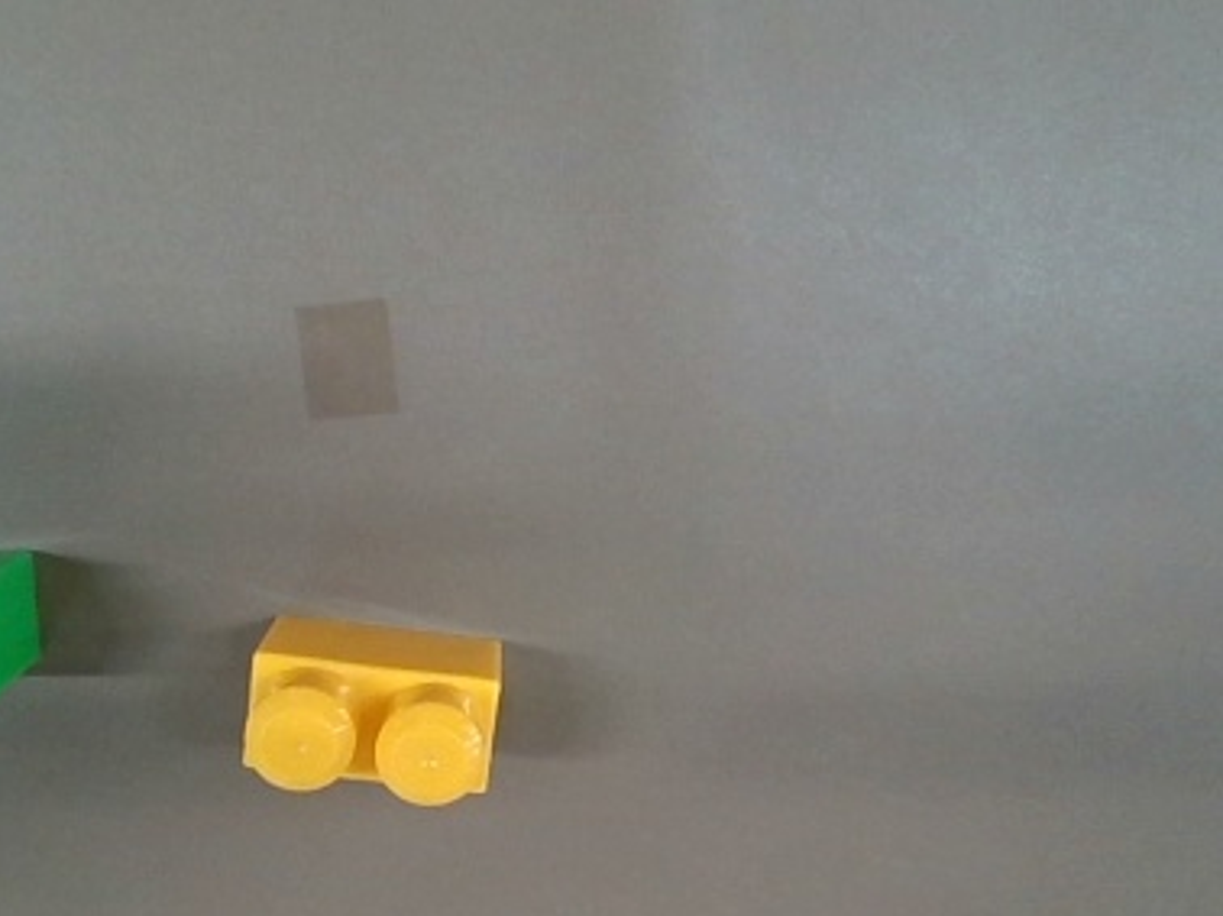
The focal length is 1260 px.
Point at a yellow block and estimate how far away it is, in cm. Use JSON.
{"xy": [373, 703], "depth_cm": 31.5}
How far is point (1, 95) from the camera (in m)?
0.310
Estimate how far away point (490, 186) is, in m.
0.324
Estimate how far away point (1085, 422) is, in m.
0.349
